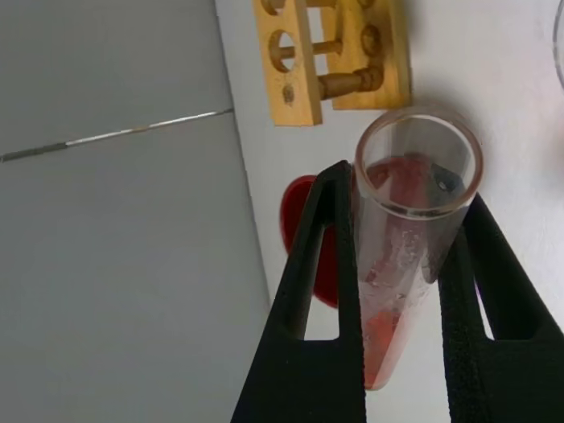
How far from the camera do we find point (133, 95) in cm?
44.2

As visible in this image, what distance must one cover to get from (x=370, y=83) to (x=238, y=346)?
331 mm

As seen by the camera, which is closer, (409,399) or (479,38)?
(479,38)

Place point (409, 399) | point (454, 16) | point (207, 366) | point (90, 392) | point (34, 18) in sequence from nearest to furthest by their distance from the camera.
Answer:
point (454, 16) < point (34, 18) < point (409, 399) < point (90, 392) < point (207, 366)

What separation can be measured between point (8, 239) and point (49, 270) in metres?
0.04

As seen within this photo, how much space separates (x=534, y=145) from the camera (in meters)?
0.27

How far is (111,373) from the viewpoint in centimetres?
47.1

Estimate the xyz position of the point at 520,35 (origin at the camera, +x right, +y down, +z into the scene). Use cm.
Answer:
(12.5, -9.2, 25.6)

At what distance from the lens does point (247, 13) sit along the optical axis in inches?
17.22

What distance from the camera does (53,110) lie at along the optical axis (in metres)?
0.41

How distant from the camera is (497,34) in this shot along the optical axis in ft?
0.87

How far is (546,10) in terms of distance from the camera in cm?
24.1

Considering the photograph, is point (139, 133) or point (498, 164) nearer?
point (498, 164)

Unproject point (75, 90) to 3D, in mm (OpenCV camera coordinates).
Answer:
(-156, -93, 416)

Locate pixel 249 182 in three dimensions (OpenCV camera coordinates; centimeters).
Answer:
(-3.0, -2.8, 52.0)

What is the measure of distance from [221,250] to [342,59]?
241mm

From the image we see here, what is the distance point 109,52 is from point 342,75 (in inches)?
8.45

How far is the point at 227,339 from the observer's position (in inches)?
21.15

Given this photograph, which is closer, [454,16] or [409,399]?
[454,16]

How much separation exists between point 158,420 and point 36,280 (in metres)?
0.18

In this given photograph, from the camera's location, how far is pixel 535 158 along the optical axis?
0.27m

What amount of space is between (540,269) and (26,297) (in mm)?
369

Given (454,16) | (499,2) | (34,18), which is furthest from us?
(34,18)
